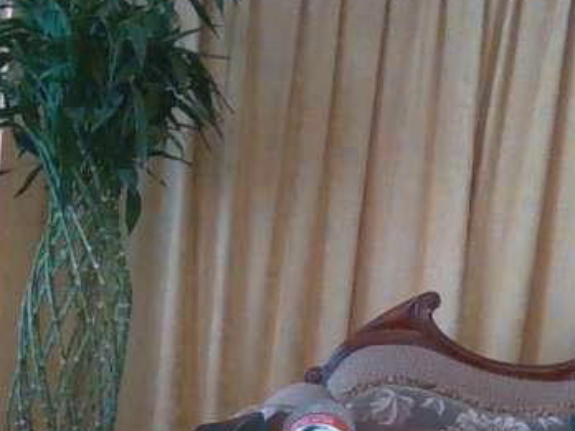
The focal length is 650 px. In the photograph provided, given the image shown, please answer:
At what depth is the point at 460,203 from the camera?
231.4 centimetres

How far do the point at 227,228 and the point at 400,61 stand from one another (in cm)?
90.6

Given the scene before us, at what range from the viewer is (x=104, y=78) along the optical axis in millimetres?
1912

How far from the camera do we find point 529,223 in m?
2.261

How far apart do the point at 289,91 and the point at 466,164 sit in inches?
28.55

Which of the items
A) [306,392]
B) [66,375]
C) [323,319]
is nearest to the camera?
[306,392]

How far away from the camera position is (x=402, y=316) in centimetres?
184.8

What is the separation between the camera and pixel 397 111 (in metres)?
2.436

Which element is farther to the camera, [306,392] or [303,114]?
[303,114]

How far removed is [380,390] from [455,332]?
2.475ft

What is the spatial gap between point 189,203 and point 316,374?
3.271 feet

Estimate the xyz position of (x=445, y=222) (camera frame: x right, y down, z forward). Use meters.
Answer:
(0.579, 0.023, 2.339)

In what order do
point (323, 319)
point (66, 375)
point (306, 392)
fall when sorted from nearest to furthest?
point (306, 392)
point (66, 375)
point (323, 319)

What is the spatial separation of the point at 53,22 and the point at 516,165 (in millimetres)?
1541

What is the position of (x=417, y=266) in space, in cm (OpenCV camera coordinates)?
(48.5, 19.0, 238.3)

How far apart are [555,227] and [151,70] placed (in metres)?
1.450

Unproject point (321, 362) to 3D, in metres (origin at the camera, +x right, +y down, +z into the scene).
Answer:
(0.129, 0.552, 2.414)

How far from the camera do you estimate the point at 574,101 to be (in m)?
2.270

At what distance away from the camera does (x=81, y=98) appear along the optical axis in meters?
1.893

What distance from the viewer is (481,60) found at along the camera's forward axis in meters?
2.362

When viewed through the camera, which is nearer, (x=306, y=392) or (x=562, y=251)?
(x=306, y=392)

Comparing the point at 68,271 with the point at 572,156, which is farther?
the point at 572,156

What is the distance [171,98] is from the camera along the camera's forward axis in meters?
2.096
